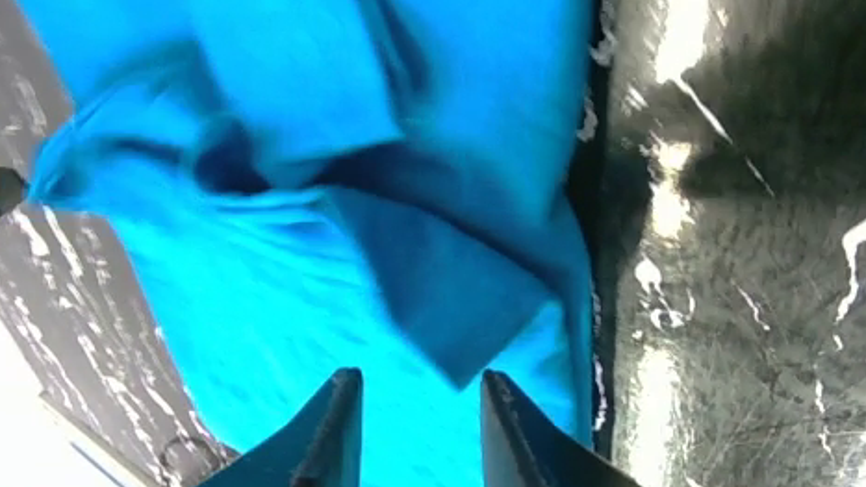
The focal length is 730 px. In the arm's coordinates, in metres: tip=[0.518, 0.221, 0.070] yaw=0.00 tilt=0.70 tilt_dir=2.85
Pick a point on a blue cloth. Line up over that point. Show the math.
Blue cloth: at (312, 36)
Where the gripper would land: (494, 313)
Error right in the picture ~ -0.052 m
Error up in the picture ~ 0.052 m
Picture right, in the arm's axes = (cos(yaw), sin(yaw)) = (cos(0.00), sin(0.00)) = (1.000, 0.000)
Picture up, in the arm's axes = (-sin(yaw), cos(yaw)) = (0.000, 1.000)
Move = error right * picture right + error up * picture up = -0.052 * (1.000, 0.000) + 0.052 * (0.000, 1.000) = (-0.052, 0.052) m
New position = tip + move = (0.518, 0.221) + (-0.052, 0.052) = (0.466, 0.273) m
Distance to move = sqrt((-0.052)**2 + 0.052**2) = 0.074 m
Lined up already (within 0.02 m)? 0.074 >= 0.02, so no
